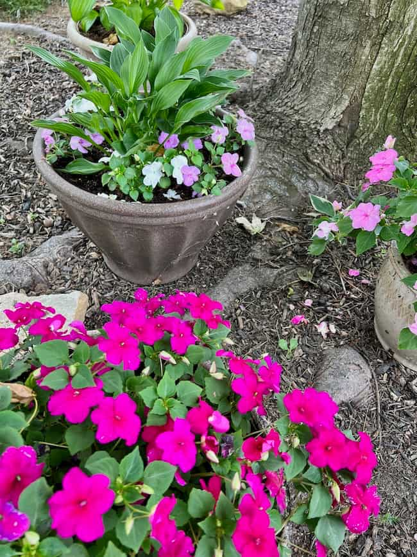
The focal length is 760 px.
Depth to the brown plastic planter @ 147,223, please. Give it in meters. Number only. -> 1.35
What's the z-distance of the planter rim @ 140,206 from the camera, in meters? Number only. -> 1.33
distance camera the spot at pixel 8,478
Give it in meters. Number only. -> 0.87
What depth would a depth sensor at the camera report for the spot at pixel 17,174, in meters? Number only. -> 1.86
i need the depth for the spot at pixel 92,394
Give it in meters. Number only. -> 0.94
